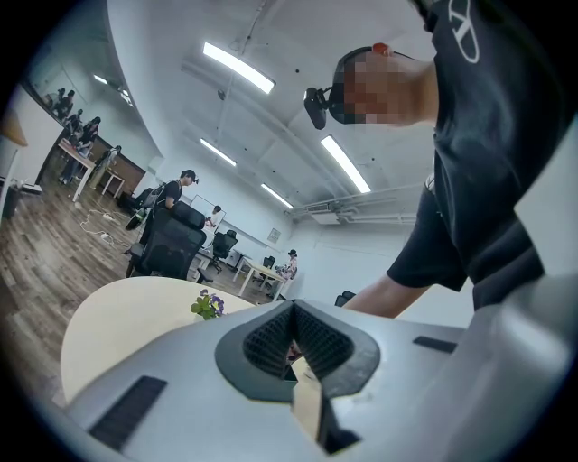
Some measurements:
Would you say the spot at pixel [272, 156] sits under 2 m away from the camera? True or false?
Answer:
False.
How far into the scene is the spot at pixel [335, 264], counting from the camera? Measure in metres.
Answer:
That's 3.550 m.
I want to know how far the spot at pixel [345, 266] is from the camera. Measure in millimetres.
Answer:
Approximately 3299 mm.
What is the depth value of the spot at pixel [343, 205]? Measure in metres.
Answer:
3.692 m, roughly.
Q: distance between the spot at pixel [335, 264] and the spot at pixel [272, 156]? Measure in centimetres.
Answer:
Around 356.7 cm.
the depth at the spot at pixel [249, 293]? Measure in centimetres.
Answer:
Close to 335.0 cm.
